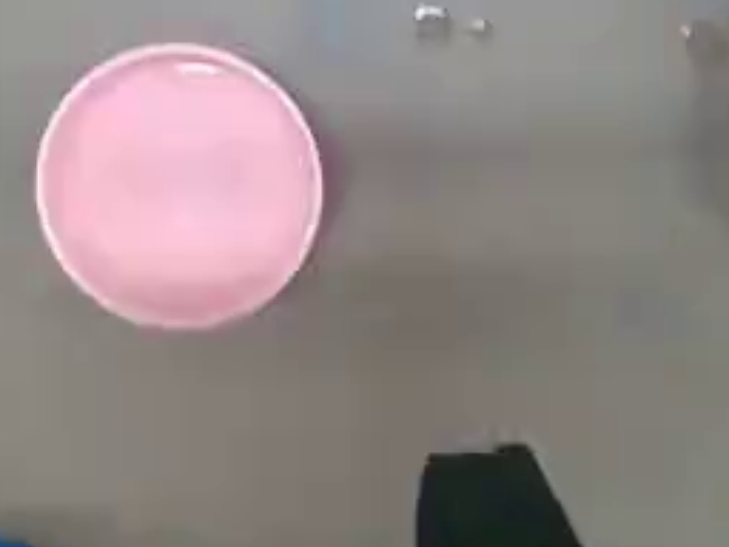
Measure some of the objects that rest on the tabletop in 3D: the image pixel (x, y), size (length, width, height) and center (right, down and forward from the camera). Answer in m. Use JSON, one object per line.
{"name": "pink plate", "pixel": [180, 186], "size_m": [0.133, 0.131, 0.041], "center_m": [-0.088, -0.045, 0.539]}

